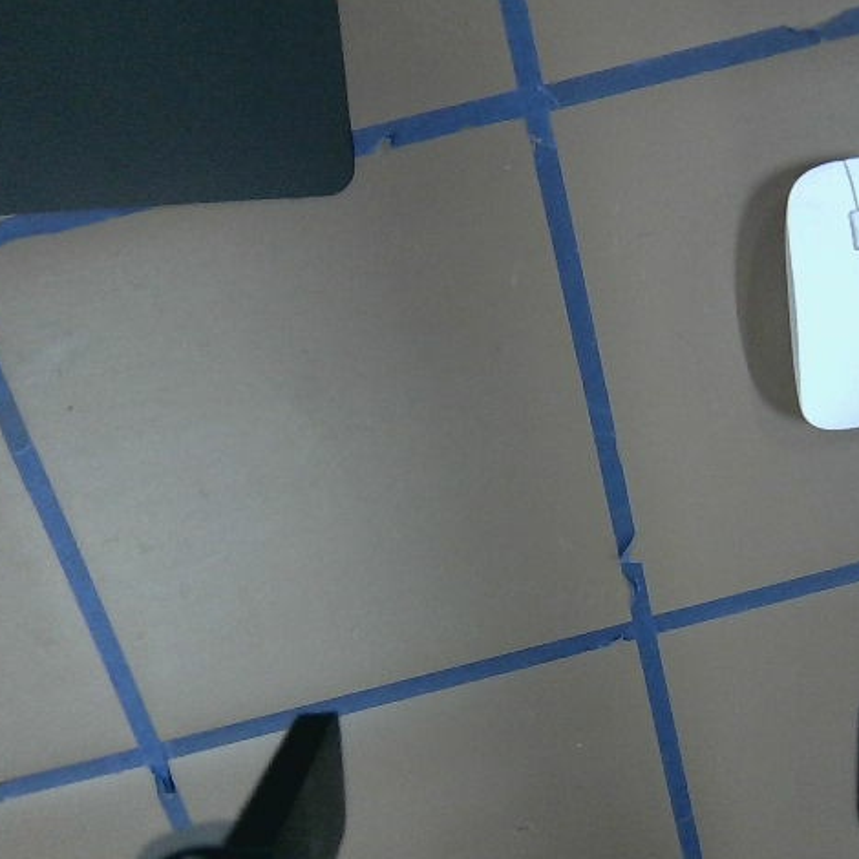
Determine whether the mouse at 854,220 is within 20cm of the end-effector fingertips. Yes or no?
no
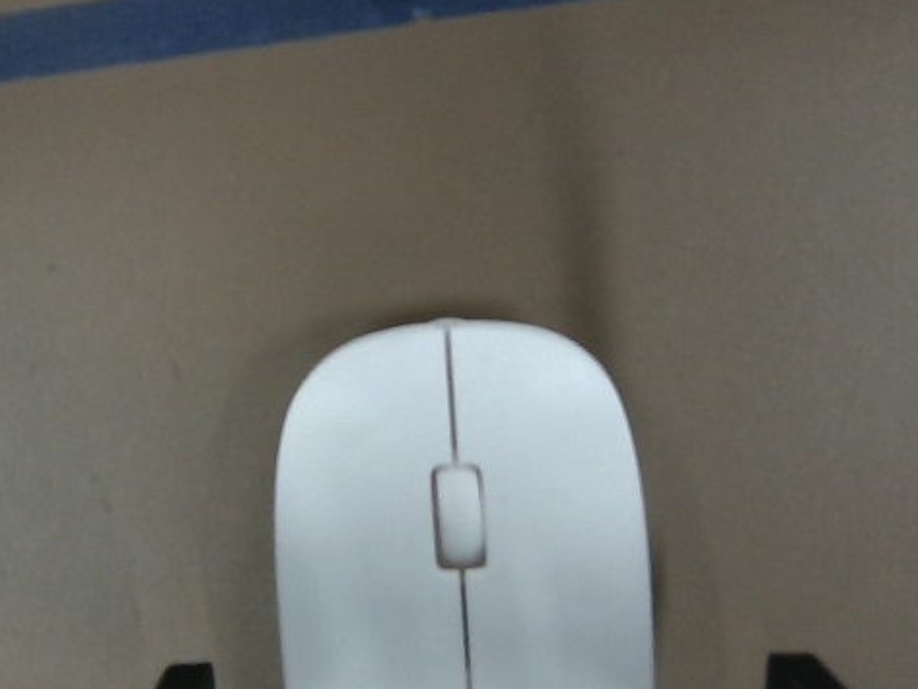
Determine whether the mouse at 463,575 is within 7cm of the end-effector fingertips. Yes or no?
yes
